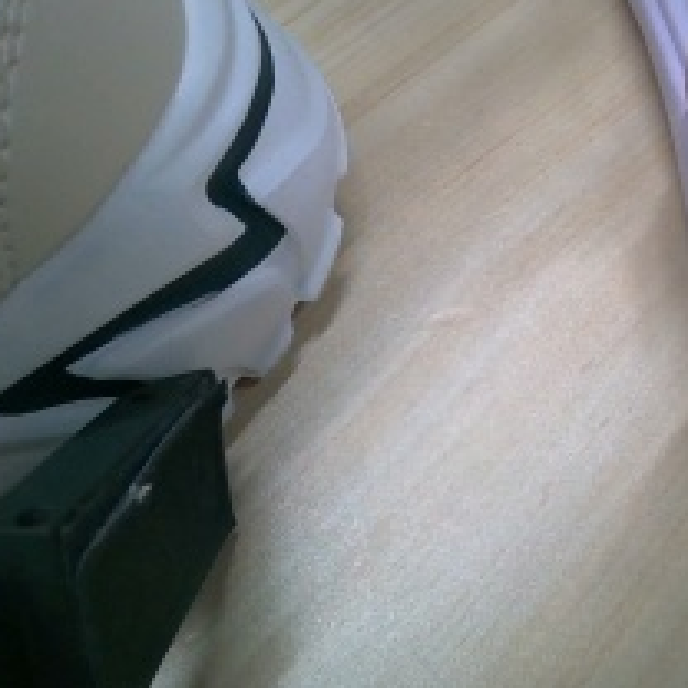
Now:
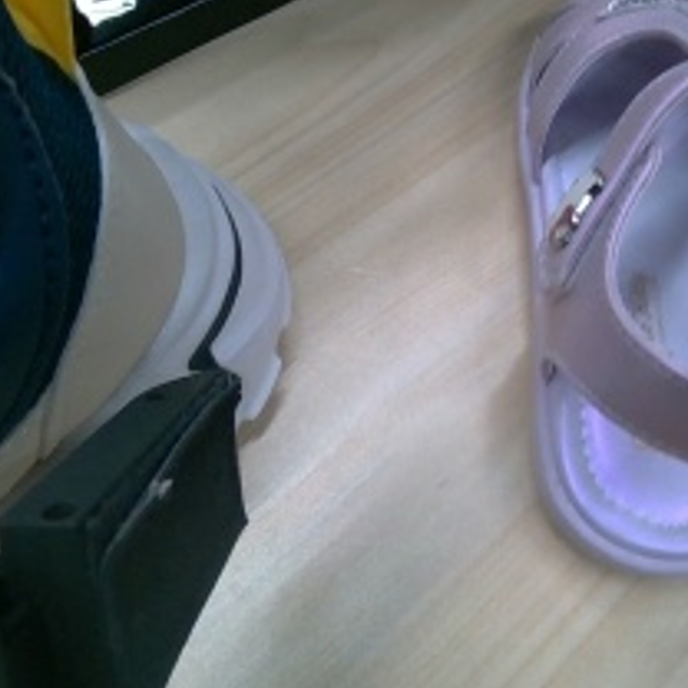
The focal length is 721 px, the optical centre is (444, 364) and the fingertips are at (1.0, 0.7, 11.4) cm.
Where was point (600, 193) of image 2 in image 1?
out of view
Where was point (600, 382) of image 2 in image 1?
out of view
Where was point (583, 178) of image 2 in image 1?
out of view
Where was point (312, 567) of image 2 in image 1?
[418, 494]
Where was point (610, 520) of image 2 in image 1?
out of view
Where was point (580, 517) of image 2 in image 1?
out of view
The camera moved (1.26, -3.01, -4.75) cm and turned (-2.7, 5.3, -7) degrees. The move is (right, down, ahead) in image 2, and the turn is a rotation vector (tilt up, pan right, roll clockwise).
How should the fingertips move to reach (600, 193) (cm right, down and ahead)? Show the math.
Same point in image 1: out of view, so can't triangulate
Estimated depth: about 13.3 cm
Right of the camera = (x - centre x) * depth / focal length = (600 - 444) * 13.3 / 721 = 2.9 cm
Down from the camera = (y - centre y) * depth / focal length = (193 - 364) * 13.3 / 721 = -3.2 cm
From the fingertips = (right, down, depth) - fingertips = (2.9, -3.2, 13.3) - (1.0, 0.7, 11.4) = (1.9, -3.9, 1.9) cm
If I closed now, would that point be between the fingertips? no
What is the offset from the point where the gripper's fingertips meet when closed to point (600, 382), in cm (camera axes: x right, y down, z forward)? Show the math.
Same point in image 1: out of view, so can't triangulate
Estimated depth: about 12.5 cm
Right of the camera = (x - centre x) * depth / focal length = (600 - 444) * 12.5 / 721 = 2.7 cm
Down from the camera = (y - centre y) * depth / focal length = (382 - 364) * 12.5 / 721 = 0.3 cm
From the fingertips = (right, down, depth) - fingertips = (2.7, 0.3, 12.5) - (1.0, 0.7, 11.4) = (1.7, -0.4, 1.1) cm
If I closed now, would that point be between the fingertips? maybe
